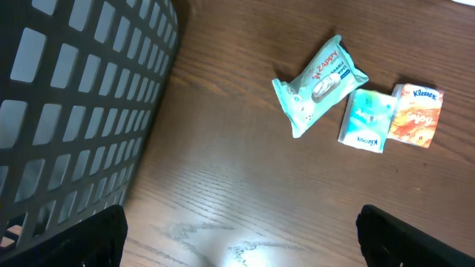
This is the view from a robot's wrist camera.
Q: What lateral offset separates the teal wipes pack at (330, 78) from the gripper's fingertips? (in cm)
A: Something like 11.2 centimetres right.
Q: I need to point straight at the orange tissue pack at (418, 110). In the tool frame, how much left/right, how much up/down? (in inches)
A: Shift 8.7 inches right and 1.3 inches down.
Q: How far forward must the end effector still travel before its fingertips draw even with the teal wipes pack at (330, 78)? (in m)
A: The teal wipes pack at (330, 78): 0.226 metres.
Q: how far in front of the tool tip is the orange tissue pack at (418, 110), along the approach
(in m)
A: Roughly 0.209 metres.
